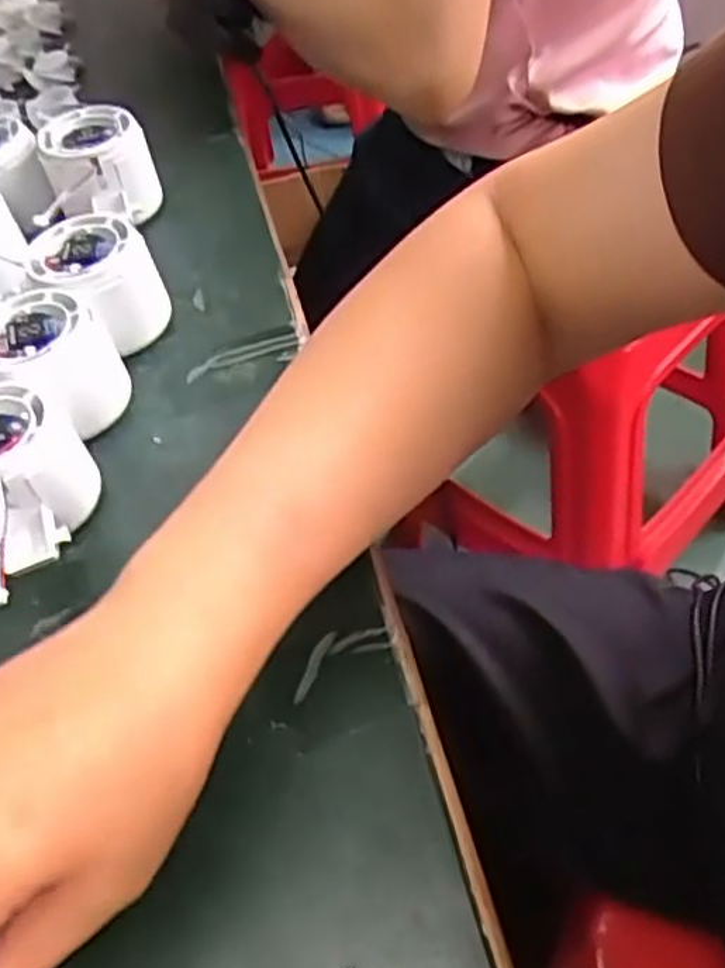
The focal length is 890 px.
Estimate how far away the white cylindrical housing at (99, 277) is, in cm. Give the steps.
Opposite edges: (47, 228), (166, 330)
Physical size ≈ 7.9 cm
Apparent size = √((166 − 47)² + (330 − 228)²) = 157 px
Distance from the camera = focal length × physical size / apparent size = 890 × 7.9 / 157 = 44.8 cm
